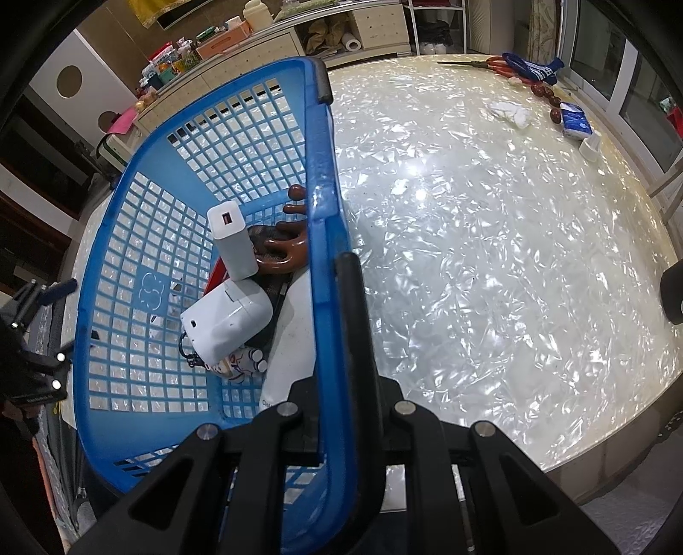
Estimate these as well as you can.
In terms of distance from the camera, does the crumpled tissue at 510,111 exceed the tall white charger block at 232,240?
Yes.
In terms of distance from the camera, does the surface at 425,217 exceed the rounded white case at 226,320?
Yes.
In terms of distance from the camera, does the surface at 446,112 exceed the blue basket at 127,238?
Yes.
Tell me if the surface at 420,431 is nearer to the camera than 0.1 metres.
Yes.
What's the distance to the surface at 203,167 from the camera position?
About 8 inches.
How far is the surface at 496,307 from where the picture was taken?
Approximately 7 inches.
